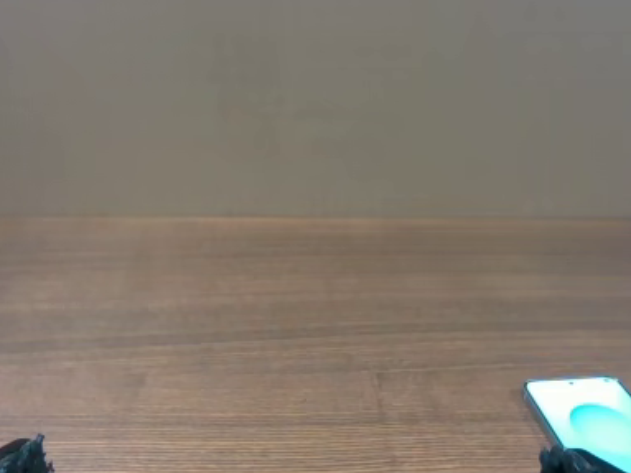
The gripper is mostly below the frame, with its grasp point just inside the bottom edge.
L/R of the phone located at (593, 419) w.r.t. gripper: Right
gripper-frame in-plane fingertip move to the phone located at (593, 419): 184 millimetres to the right; 156 millimetres down
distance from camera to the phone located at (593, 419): 340 millimetres
